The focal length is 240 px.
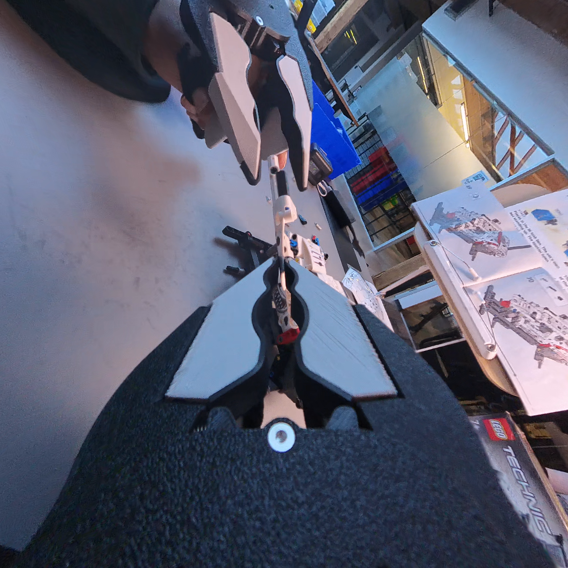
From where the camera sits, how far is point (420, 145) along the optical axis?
4.165 metres

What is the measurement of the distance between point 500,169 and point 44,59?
17.039ft

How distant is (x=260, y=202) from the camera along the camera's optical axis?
1.170ft

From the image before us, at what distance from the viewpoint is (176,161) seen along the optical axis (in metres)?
0.255

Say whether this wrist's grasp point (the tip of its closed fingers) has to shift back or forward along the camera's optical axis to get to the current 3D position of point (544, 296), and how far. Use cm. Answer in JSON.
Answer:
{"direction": "forward", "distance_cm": 21.5}

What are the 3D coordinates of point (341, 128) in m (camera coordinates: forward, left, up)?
(0.789, -0.190, 0.515)

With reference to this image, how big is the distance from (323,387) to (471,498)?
0.035 m

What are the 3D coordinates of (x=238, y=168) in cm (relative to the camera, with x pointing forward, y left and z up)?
(35.1, 6.6, 17.0)

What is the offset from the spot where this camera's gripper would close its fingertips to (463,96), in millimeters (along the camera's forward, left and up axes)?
(3827, -3001, 3120)

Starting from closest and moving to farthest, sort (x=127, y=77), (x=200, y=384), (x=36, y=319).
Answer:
(x=200, y=384) → (x=36, y=319) → (x=127, y=77)

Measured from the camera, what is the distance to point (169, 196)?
0.742 feet

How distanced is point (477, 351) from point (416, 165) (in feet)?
15.659

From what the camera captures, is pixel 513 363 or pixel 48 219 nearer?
pixel 48 219

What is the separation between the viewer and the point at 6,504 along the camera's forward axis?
93mm

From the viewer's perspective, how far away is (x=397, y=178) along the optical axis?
452.0 cm

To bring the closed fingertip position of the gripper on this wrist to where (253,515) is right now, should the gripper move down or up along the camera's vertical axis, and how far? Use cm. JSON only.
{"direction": "down", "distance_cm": 5.4}

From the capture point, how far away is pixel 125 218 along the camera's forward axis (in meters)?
0.182

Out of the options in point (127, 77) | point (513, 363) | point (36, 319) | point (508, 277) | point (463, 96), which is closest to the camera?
point (36, 319)

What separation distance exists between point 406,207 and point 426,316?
7.103 feet

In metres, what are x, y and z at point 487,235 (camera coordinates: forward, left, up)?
(0.418, -0.357, 0.084)

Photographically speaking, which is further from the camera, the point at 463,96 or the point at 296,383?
the point at 463,96

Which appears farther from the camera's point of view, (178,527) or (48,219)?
(48,219)

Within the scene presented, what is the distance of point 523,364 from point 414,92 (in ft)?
19.346

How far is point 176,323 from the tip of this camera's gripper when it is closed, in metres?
0.095

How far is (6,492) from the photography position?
94mm

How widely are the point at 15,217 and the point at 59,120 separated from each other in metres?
0.095

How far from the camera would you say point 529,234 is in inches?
16.06
